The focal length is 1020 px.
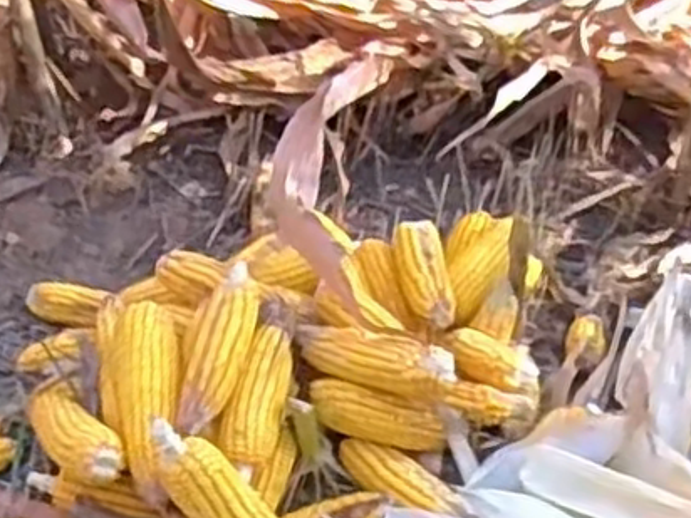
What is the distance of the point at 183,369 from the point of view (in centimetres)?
94.2

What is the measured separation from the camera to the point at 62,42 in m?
1.68

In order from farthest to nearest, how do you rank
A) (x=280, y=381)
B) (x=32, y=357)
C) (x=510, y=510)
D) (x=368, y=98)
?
(x=368, y=98) → (x=32, y=357) → (x=280, y=381) → (x=510, y=510)

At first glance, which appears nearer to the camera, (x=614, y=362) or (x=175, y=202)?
(x=614, y=362)

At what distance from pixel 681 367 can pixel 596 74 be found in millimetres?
464

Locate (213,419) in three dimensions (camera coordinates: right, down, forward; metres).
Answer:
(-0.119, 0.146, 0.922)

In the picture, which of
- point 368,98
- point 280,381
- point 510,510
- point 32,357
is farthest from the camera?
point 368,98

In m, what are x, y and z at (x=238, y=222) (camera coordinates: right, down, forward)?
(-0.139, -0.047, 1.342)

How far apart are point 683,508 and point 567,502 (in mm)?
101

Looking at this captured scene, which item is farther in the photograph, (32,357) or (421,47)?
(421,47)

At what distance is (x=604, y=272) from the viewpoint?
4.259ft

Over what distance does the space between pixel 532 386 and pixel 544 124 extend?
1.367ft

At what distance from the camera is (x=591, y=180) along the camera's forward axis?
1325 mm

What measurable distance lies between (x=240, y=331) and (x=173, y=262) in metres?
0.18

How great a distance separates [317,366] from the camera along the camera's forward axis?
3.319 feet

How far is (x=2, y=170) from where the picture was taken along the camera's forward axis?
147.5 centimetres

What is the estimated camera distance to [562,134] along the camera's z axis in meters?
1.34

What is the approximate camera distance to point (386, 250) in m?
1.14

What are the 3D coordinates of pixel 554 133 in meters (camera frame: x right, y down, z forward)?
(0.271, -0.162, 1.340)

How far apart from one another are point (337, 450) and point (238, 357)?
0.15 m

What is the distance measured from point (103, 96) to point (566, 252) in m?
0.81

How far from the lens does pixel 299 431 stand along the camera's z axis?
98.2 centimetres

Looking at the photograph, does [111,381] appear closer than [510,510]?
No
